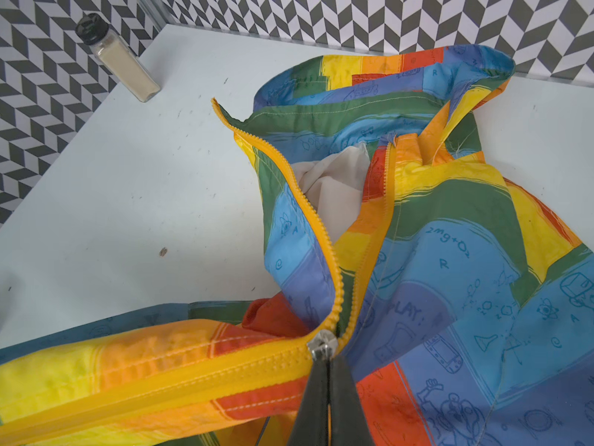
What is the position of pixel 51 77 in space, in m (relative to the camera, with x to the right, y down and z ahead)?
(-0.469, -0.260, 0.542)

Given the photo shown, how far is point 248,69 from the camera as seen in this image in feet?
1.60

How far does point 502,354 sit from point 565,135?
0.27m

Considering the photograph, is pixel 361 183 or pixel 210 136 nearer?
pixel 361 183

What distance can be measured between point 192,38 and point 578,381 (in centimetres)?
77.8

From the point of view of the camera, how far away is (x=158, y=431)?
0.12 meters

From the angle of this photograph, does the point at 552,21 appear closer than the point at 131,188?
Yes

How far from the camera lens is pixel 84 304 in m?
0.37

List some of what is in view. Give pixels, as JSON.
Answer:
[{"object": "silver zipper slider", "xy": [322, 346]}]

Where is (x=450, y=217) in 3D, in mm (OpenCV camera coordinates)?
(117, -4, 177)

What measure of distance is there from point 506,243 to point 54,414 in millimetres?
285

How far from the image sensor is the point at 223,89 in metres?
0.49

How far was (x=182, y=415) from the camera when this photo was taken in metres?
0.11

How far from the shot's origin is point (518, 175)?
26.1 centimetres

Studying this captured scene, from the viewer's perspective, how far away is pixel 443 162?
22.3 centimetres

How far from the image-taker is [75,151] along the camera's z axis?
21.66 inches

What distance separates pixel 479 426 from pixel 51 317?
0.53 m

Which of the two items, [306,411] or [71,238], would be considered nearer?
[306,411]
